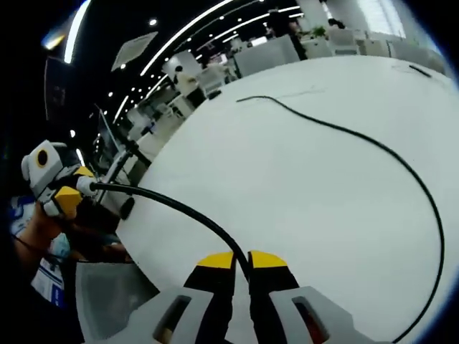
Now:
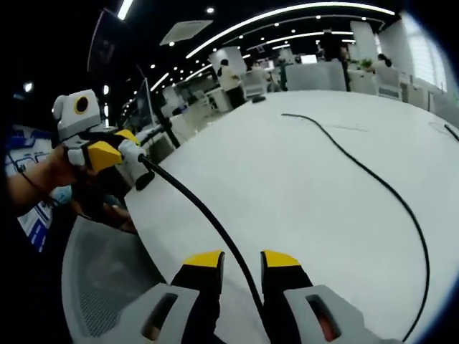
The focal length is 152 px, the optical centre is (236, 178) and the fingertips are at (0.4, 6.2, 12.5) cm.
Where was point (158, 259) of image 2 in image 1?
[157, 280]
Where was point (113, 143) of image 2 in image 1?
[72, 184]
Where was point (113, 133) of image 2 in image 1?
[73, 174]
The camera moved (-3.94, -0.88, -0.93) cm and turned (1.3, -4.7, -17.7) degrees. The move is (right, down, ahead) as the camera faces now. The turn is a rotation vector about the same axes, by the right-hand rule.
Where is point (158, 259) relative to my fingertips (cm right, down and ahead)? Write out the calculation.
Same point in image 1: (157, 280)
Lens distortion: too large to triangulate
Depth ≈ 24.1 cm
Right of the camera ≈ -15.4 cm
Down from the camera ≈ 16.0 cm
Offset = (right, down, depth) - fingertips = (-15.4, 16.0, 24.1) - (0.4, 6.2, 12.5) = (-15.8, 9.8, 11.6) cm
If I closed now, would that point be between the fingertips? no
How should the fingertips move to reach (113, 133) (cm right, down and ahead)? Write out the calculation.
Same point in image 1: (73, 174)
Lens distortion: too large to triangulate
Depth ≈ 14.6 cm
Right of the camera ≈ -16.2 cm
Down from the camera ≈ -5.9 cm
Offset = (right, down, depth) - fingertips = (-16.2, -5.9, 14.6) - (0.4, 6.2, 12.5) = (-16.6, -12.1, 2.1) cm
If I closed now, would that point be between the fingertips? no
